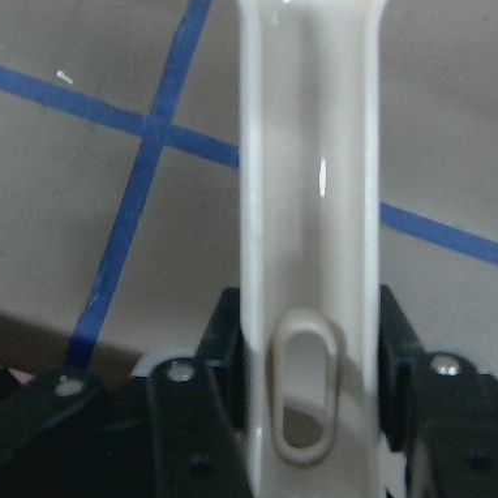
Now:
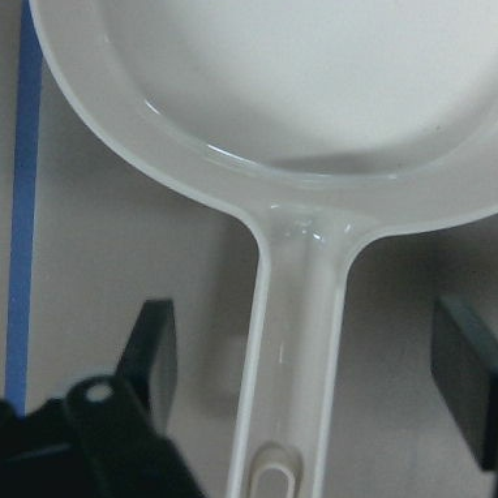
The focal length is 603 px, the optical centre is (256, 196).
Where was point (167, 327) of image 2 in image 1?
on the gripper
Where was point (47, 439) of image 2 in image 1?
on the gripper
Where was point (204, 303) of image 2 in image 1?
out of view
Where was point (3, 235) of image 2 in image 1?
out of view
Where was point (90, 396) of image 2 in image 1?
on the gripper
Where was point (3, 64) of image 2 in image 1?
out of view
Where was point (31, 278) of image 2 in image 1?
out of view
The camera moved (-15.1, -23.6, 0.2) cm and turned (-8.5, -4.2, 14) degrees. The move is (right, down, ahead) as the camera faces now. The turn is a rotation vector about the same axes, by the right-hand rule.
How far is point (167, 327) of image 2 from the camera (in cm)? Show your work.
Same point in image 1: it moves with the camera, so can't triangulate
Estimated depth: about 14.1 cm
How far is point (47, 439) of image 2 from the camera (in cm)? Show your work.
Same point in image 1: it moves with the camera, so can't triangulate
Estimated depth: about 9.5 cm
